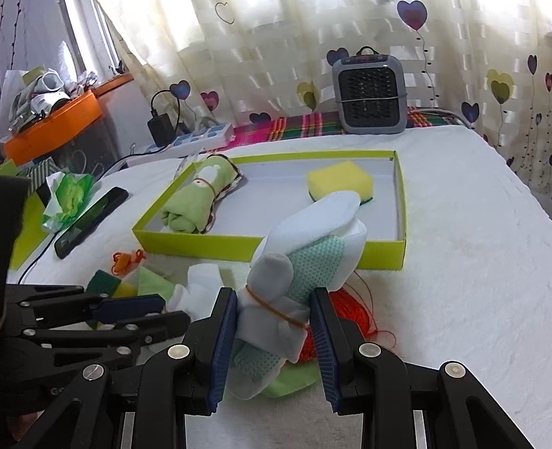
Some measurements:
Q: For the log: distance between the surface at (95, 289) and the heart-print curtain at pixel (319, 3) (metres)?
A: 0.569 metres.
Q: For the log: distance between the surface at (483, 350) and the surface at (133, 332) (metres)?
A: 0.224 metres.
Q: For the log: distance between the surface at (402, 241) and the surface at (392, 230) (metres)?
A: 0.057 metres.
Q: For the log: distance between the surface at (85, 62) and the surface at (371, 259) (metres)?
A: 0.839 metres.
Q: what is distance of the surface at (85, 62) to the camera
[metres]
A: 0.568 metres.
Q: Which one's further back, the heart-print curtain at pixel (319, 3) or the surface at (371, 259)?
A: The heart-print curtain at pixel (319, 3).
